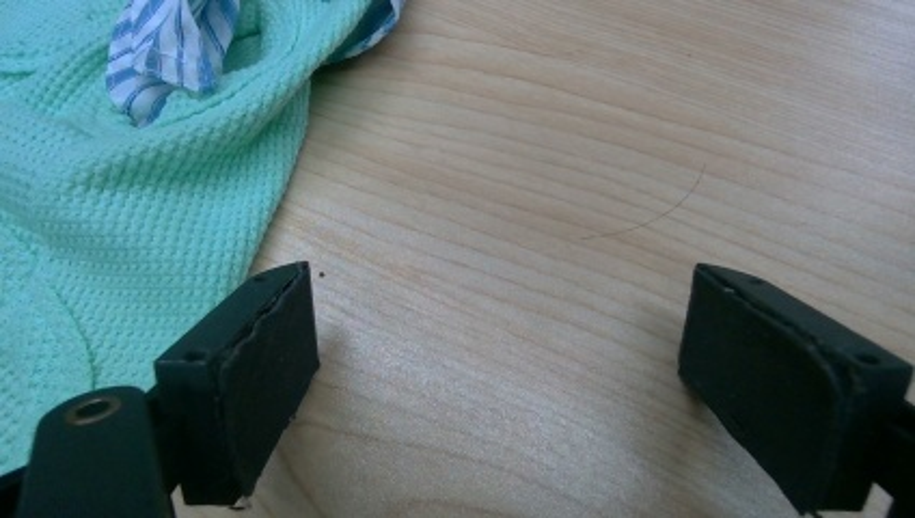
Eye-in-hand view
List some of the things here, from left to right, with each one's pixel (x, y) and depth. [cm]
mint green textured cloth: [117, 236], 10.8 cm
blue striped fabric: [158, 48], 12.4 cm

